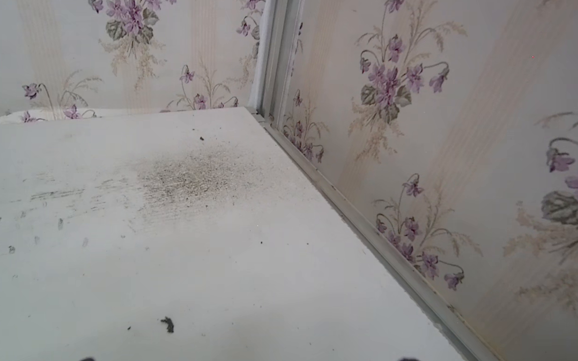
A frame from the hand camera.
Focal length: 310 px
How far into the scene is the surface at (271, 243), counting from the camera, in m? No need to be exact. 0.29m.
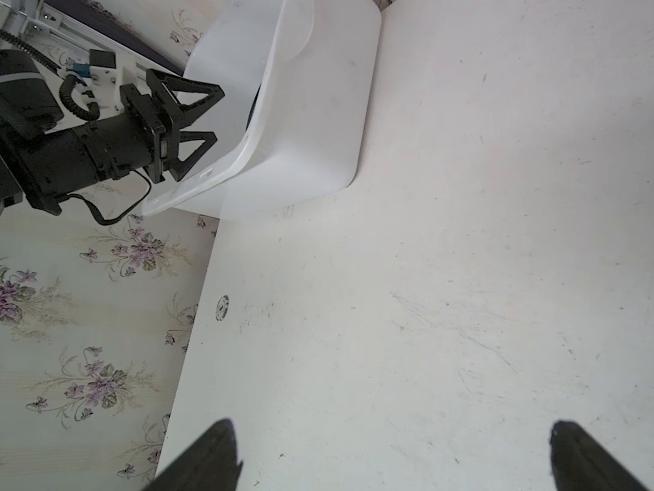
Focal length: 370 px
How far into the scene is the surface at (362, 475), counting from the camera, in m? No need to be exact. 0.33m.
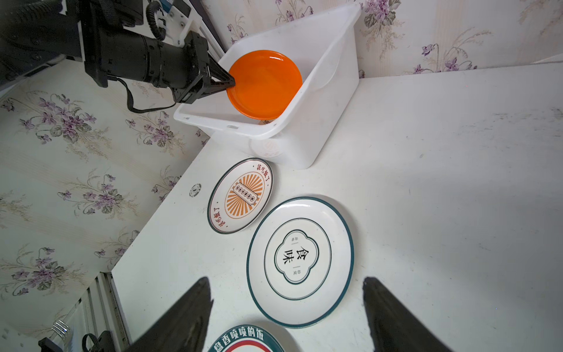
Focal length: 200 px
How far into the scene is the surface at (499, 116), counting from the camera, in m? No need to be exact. 0.29m.
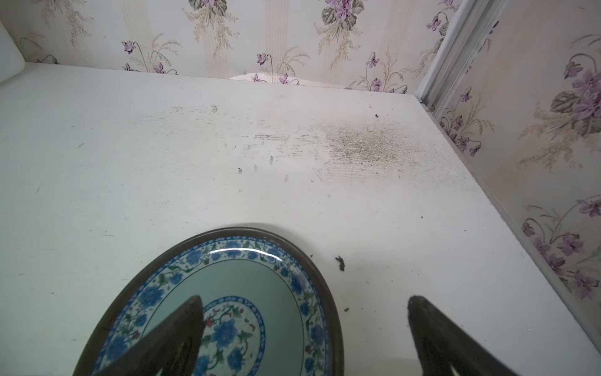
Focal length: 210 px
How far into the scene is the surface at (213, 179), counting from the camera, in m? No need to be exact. 0.23m.
